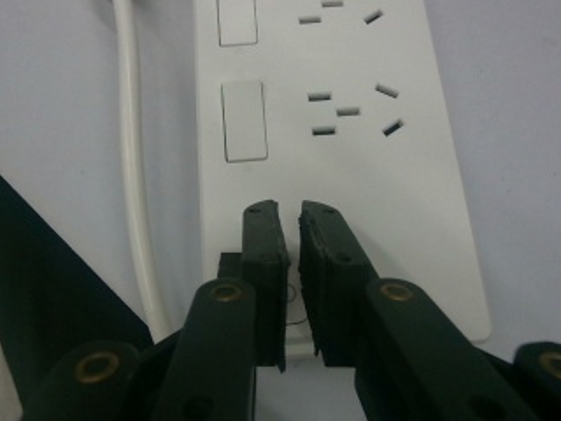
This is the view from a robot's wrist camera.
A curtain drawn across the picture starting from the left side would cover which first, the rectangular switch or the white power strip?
The rectangular switch.
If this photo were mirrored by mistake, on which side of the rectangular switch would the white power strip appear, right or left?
Left.
